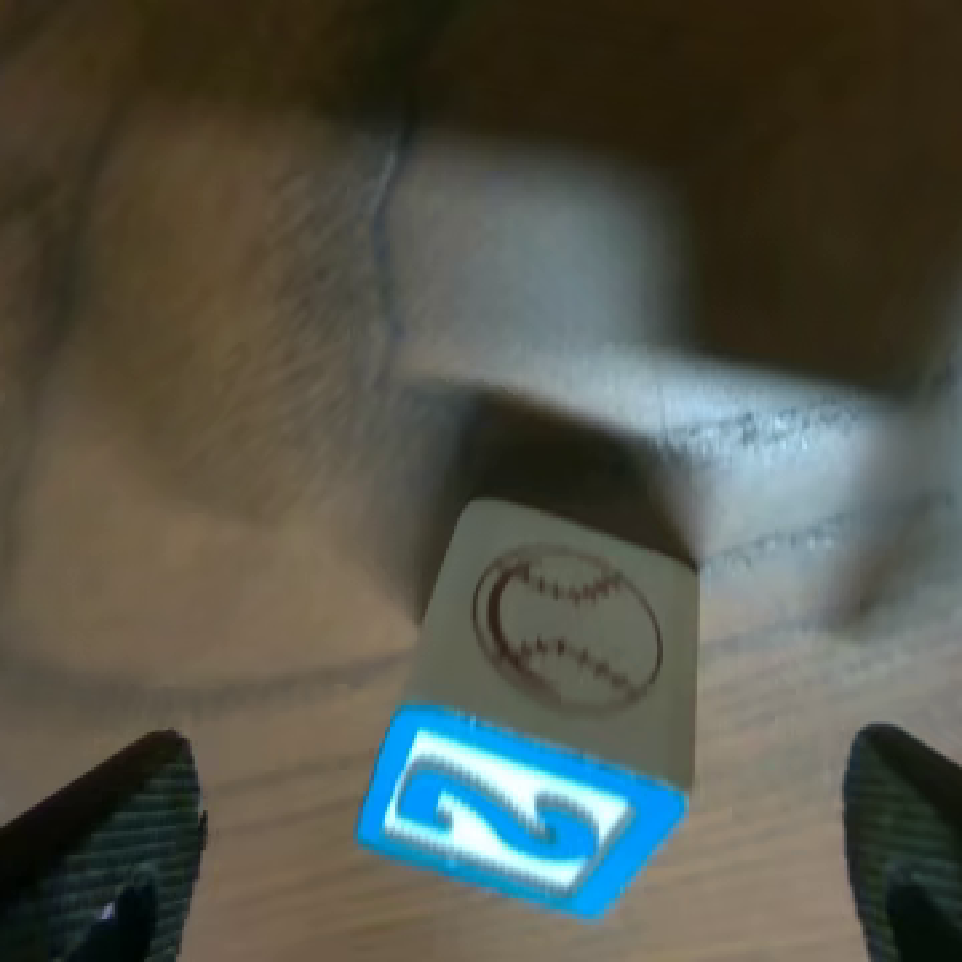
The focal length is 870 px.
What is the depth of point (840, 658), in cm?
10.9
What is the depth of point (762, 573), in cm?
10.2
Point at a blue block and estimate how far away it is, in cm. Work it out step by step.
Location: (498, 811)
Opposite edges: (375, 768), (649, 859)
Size in pixels = √((649 − 375)² + (859 − 768)²) = 289 px
Physical size ≈ 2.9 cm
Depth = focal length × physical size ÷ size in pixels = 870 × 2.9 ÷ 289 = 8.7 cm
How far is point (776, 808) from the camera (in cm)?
13.1
